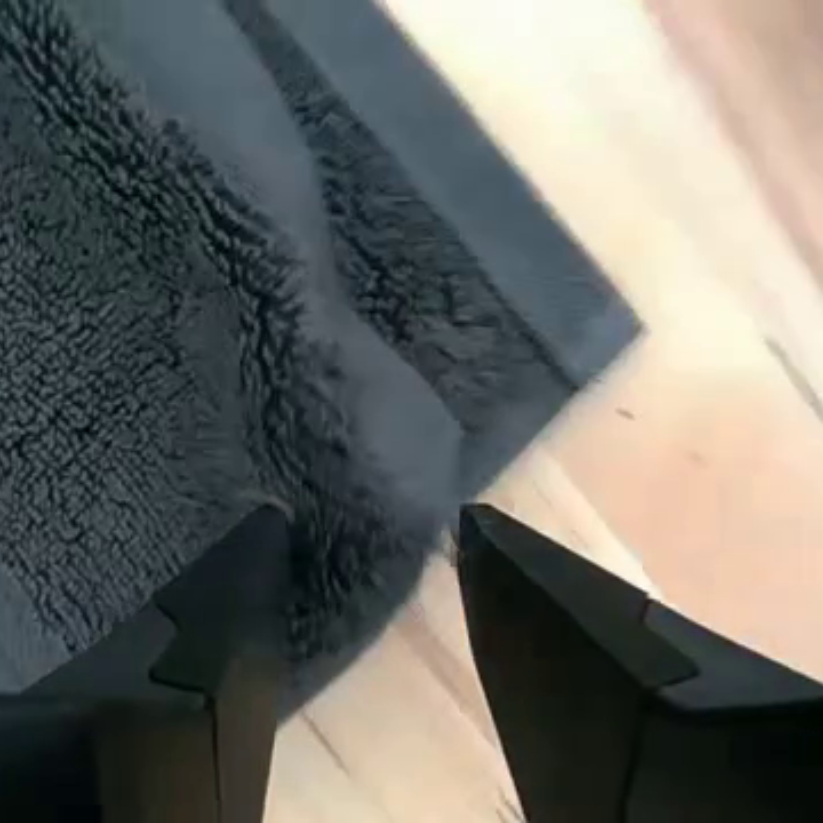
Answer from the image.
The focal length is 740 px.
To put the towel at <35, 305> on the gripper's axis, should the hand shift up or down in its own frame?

up

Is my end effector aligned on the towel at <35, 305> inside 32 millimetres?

no

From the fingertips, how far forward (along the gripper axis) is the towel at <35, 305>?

roughly 1.4 centimetres

